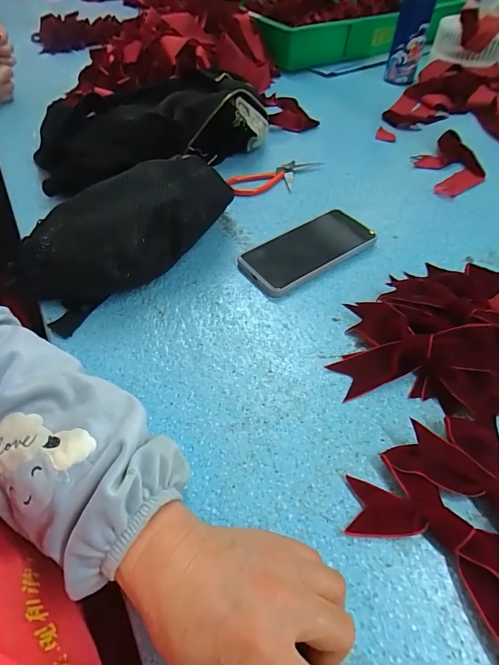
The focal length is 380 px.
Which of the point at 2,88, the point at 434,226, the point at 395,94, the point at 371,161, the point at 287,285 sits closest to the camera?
the point at 287,285

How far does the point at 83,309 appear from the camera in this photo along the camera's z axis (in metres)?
0.40

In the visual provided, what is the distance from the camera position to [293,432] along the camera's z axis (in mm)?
321

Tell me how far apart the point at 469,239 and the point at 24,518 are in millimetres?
526

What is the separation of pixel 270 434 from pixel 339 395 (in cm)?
7.3

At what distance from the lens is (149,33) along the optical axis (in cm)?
70.9

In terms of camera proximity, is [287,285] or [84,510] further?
[287,285]

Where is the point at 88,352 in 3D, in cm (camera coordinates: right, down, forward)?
(-15.7, 2.0, 37.2)

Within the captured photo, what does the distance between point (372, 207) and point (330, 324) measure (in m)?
0.22

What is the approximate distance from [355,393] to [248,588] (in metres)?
0.19

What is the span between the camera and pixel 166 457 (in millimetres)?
254

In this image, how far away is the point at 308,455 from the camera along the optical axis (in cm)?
30.9

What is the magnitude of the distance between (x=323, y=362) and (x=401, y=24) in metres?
0.71

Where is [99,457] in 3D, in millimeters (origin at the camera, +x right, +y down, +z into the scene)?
(-92, 77, 235)

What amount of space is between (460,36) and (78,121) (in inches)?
31.79

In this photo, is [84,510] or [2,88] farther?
[2,88]

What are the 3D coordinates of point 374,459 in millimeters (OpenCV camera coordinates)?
(100, 102, 305)

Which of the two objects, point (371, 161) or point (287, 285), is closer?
point (287, 285)

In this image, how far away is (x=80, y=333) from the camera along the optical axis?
1.269ft

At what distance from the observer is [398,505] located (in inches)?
10.96

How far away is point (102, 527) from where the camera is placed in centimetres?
21.2

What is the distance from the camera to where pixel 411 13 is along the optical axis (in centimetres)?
67.2

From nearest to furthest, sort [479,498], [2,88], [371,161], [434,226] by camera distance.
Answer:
[479,498] → [434,226] → [371,161] → [2,88]
